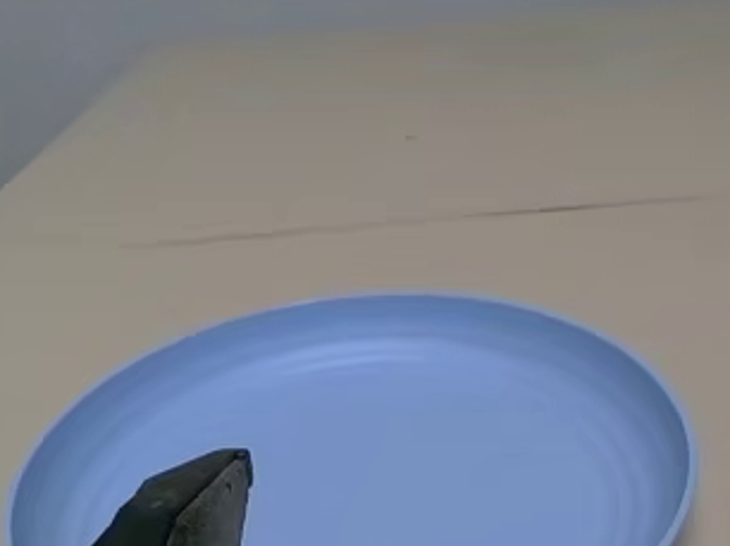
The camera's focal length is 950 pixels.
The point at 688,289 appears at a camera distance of 38.8 centimetres.
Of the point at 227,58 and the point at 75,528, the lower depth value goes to the point at 75,528.
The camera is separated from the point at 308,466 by 28.8 centimetres.
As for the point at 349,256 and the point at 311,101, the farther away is the point at 311,101.
